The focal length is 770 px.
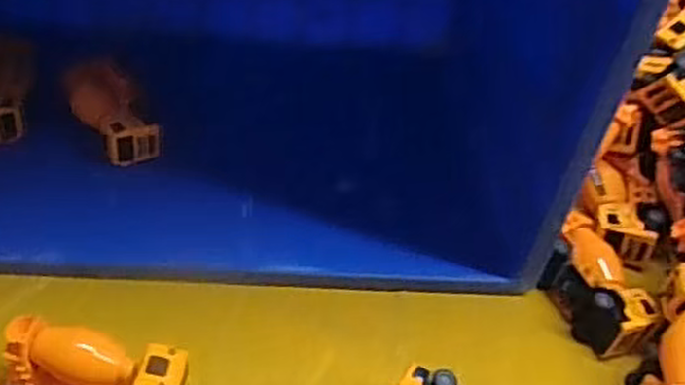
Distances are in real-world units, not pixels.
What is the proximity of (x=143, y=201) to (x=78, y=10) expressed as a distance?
20.3cm

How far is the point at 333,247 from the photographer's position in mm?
577

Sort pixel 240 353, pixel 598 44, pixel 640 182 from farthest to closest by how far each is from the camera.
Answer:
1. pixel 640 182
2. pixel 240 353
3. pixel 598 44

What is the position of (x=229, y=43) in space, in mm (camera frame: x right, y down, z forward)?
(-107, -141, 711)

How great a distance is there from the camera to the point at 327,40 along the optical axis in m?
0.722

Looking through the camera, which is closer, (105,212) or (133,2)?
(105,212)

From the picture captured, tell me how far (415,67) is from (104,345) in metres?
0.406

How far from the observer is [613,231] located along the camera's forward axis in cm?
58.8

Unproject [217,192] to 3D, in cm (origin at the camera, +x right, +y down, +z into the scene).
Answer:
(-9.8, 0.0, 59.4)

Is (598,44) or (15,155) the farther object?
(15,155)

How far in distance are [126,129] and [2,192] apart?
103 millimetres

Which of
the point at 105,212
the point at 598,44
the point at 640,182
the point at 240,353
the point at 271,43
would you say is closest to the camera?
the point at 598,44

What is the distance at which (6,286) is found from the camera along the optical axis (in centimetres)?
49.7

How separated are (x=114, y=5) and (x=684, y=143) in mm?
469

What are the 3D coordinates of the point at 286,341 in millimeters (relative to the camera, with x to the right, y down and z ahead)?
(-38, 99, 519)

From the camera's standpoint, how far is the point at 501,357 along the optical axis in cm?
54.0

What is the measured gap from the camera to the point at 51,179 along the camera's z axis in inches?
22.28

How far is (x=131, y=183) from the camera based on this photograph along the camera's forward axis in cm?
58.0

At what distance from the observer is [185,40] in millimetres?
702

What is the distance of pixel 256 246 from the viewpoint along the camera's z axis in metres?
0.572

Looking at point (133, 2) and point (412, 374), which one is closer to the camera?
point (412, 374)

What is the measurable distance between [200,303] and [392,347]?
13.2 centimetres

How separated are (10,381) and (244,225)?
20.8 centimetres
